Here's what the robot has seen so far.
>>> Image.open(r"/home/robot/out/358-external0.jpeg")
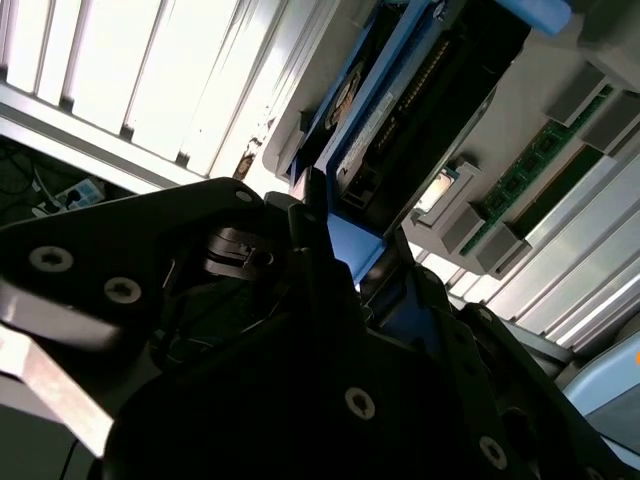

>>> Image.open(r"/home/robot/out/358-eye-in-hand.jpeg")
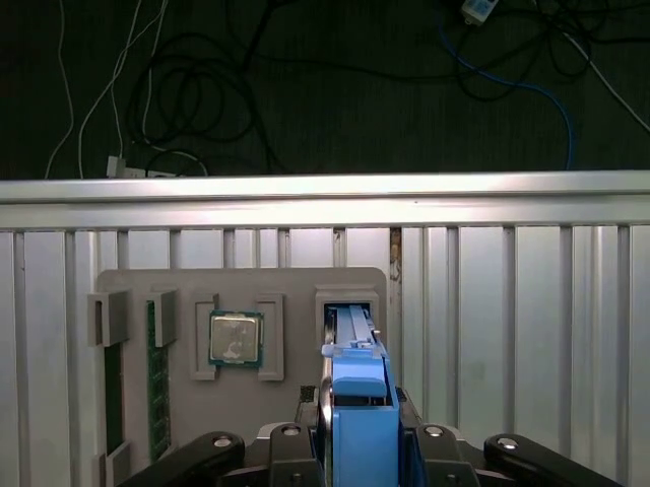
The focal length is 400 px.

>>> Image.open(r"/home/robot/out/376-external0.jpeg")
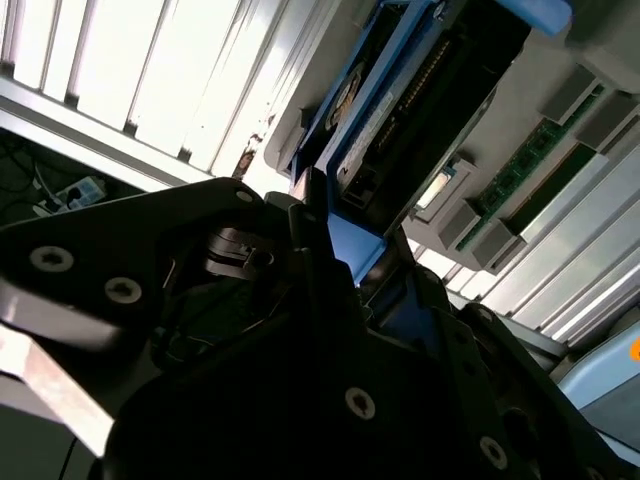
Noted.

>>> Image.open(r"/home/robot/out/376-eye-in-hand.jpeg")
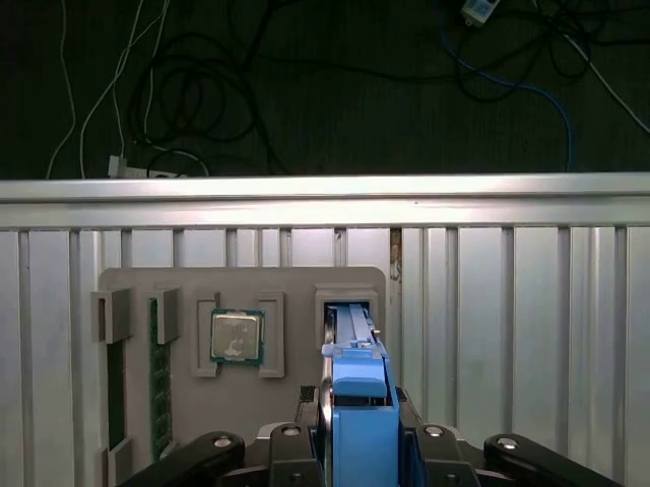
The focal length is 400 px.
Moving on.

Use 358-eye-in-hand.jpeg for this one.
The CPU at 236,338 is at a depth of 0.27 m.
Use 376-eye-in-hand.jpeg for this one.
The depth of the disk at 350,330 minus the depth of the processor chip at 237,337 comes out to -0.09 m.
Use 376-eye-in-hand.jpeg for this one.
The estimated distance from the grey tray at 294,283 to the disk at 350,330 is 0.11 m.
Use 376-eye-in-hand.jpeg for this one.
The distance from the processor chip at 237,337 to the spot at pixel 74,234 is 0.15 m.
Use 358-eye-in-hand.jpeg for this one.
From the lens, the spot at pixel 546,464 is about 0.10 m away.
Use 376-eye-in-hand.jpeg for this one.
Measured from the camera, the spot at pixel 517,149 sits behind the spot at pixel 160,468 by 1.01 m.
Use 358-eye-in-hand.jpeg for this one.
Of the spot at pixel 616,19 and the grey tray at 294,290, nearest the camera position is the grey tray at 294,290.
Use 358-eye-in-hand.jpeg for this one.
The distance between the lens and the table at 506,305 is 0.28 m.
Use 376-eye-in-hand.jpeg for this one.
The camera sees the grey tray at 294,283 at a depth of 0.28 m.
